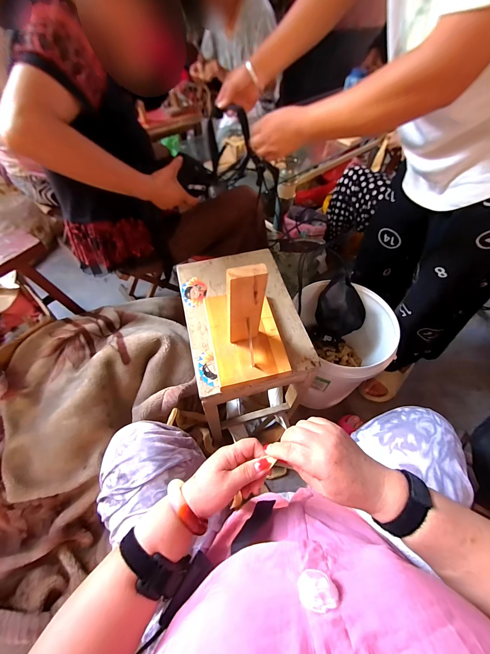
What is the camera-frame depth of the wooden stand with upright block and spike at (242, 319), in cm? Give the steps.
Edges: (229, 268), (256, 380)
Physical span parallel to the image plane ≈ 21.0 cm
Apparent span = √((256 - 229)² + (380 - 268)²) = 115 px
Focal length ≈ 270 px
Distance from the camera = focal length × physical span / apparent span = 270 × 21.0 / 115 = 49.3 cm
